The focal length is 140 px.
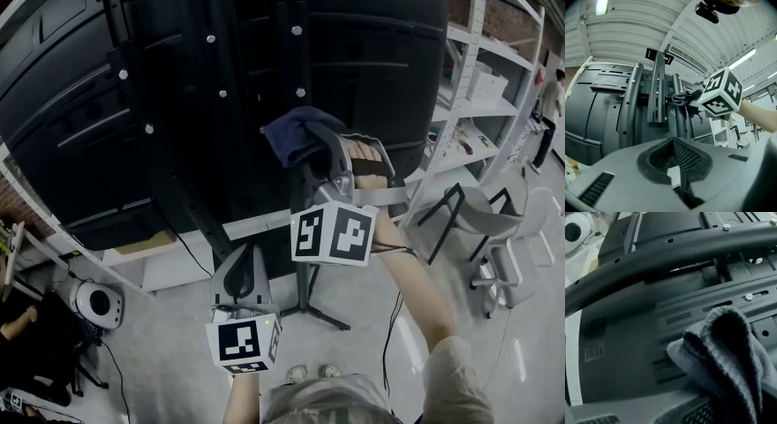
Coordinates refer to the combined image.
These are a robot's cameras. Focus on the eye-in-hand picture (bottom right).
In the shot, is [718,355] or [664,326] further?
[664,326]

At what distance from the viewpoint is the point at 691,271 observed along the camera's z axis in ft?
0.975

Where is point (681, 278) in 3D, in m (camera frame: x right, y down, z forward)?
(0.020, -0.084, 0.297)

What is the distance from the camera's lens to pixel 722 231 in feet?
0.601

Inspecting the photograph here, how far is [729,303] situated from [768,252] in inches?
5.50

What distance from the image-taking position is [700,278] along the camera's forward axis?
282 mm

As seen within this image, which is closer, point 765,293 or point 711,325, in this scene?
point 711,325

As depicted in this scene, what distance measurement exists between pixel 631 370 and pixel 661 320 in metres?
0.109

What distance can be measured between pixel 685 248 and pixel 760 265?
12.9cm

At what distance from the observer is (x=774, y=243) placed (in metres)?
0.172

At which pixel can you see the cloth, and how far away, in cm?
[727,366], 6.6 cm

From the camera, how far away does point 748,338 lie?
0.215 feet

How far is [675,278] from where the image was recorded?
0.302 metres

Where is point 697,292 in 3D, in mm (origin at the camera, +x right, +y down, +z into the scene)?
(39, -38, 205)

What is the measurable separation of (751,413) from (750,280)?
184 mm

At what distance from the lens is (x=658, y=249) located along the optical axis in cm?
20.8

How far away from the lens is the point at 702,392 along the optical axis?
0.266 ft

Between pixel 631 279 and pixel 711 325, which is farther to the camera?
pixel 631 279
